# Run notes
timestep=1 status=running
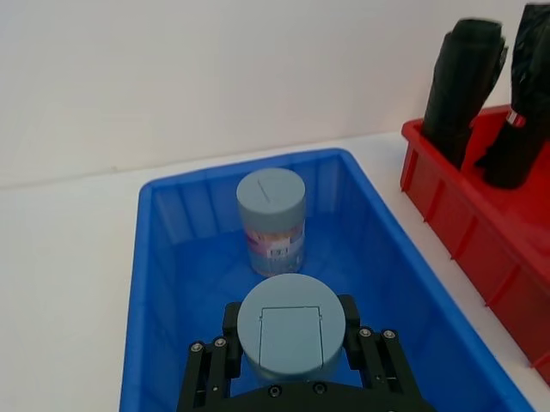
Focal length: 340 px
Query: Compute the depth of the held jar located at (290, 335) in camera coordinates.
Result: approximately 166 mm
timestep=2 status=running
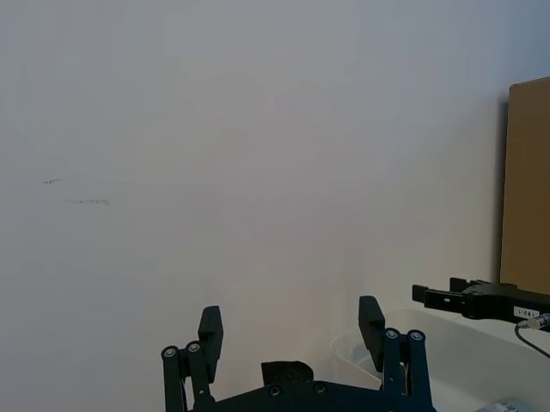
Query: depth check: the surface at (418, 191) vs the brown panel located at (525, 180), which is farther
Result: the brown panel located at (525, 180)
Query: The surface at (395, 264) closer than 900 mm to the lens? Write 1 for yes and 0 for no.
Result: 1
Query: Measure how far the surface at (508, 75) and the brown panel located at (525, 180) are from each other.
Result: approximately 257 mm
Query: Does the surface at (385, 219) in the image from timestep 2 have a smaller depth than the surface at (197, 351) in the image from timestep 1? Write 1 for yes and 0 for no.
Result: 0
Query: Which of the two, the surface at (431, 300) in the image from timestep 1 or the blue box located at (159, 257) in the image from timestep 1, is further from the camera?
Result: the blue box located at (159, 257) in the image from timestep 1
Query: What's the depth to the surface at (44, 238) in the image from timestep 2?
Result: approximately 320 mm
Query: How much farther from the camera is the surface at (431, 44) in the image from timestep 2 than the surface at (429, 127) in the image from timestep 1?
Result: 319 mm
